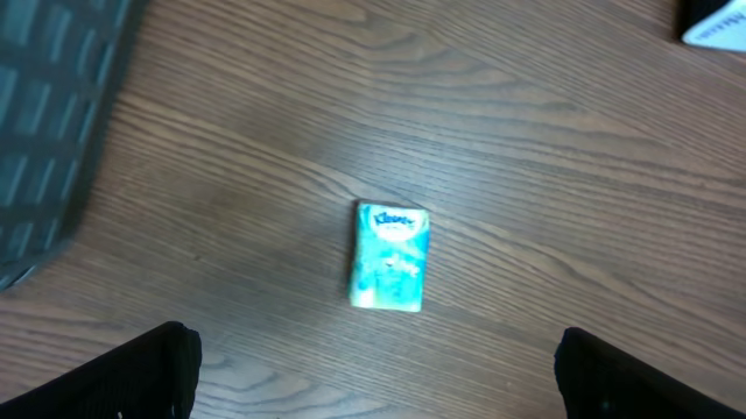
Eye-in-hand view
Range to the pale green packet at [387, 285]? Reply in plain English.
From the viewpoint of this photo, the pale green packet at [387, 285] is 26.9 cm away.

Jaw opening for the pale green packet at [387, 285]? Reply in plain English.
For the pale green packet at [387, 285], the width is 5.0 cm.

